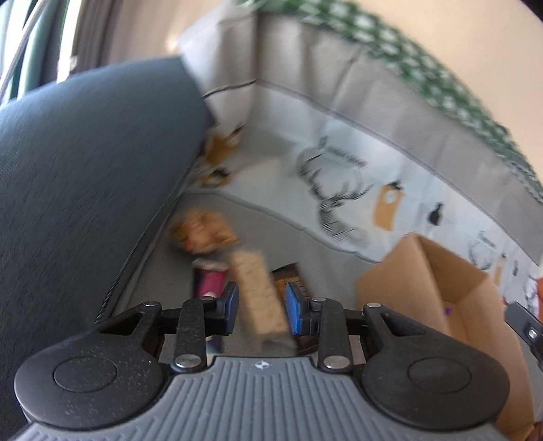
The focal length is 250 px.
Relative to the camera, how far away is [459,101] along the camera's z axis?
434 millimetres

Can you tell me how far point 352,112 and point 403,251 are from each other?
12.84 inches

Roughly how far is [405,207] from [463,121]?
0.294 metres

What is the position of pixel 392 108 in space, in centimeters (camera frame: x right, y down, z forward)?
(28.7, -26.3, 46.4)

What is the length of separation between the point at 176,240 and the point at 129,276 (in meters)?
0.069

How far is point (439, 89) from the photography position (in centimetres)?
42.2

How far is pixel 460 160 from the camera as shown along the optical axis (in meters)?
0.511

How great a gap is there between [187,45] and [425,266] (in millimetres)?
507

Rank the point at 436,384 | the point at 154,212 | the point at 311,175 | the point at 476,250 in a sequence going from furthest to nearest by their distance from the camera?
the point at 476,250, the point at 311,175, the point at 154,212, the point at 436,384

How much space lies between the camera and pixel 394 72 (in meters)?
0.411

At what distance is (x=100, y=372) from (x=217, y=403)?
33 millimetres

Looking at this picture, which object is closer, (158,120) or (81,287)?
(81,287)

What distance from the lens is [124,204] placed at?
173mm

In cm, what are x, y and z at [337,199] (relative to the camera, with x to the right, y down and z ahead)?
(16.2, -6.1, 53.8)

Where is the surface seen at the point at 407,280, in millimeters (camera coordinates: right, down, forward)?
(179, 66, 274)

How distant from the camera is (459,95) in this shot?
1.409 ft

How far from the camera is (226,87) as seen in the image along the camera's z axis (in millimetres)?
358

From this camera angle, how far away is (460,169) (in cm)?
52.2

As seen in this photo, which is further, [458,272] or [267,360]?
[458,272]

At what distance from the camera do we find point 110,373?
0.159ft

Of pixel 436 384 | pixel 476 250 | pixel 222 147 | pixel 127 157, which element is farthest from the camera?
pixel 476 250

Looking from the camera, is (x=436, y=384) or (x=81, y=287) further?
(x=81, y=287)

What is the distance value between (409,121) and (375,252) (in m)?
0.316
